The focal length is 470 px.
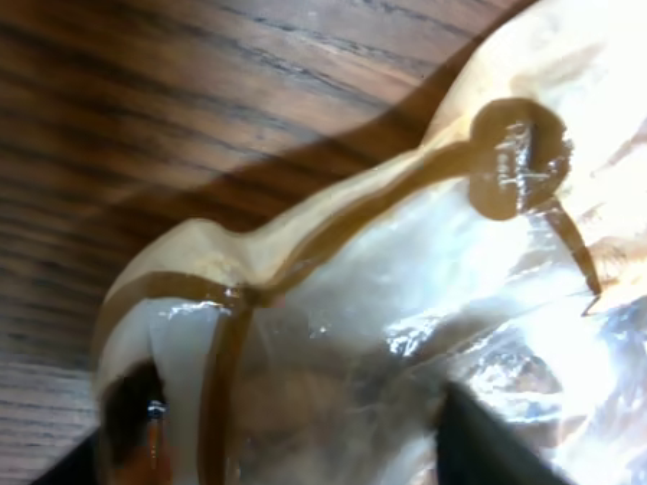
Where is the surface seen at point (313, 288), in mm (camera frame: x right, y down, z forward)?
(-2, 8, 83)

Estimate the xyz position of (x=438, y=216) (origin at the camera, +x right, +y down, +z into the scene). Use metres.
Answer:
(0.021, -0.005, 0.089)

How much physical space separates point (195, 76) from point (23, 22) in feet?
0.09

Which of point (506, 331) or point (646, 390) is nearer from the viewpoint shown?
point (506, 331)

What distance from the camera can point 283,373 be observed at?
0.08 m

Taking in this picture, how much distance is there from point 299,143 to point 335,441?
2.21 inches

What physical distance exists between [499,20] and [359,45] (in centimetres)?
2.8

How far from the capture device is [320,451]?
8.7cm

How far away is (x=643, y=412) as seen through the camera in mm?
135

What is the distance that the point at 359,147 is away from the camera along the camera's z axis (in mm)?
92

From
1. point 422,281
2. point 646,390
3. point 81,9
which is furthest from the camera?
point 646,390

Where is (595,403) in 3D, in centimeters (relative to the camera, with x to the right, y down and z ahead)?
(7.0, 4.2, 12.5)

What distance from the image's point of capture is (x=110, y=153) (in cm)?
7.8

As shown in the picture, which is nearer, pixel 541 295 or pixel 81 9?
pixel 81 9

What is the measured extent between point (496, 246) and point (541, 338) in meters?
0.03

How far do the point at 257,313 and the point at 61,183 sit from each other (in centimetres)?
4.1

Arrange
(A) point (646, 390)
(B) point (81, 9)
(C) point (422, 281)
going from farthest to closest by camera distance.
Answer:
(A) point (646, 390), (C) point (422, 281), (B) point (81, 9)

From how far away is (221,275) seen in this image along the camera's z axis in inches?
3.13

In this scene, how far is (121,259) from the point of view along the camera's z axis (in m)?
0.09

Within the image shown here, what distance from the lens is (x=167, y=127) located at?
0.08m

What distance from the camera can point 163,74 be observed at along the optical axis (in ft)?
0.25

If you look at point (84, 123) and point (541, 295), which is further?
point (541, 295)
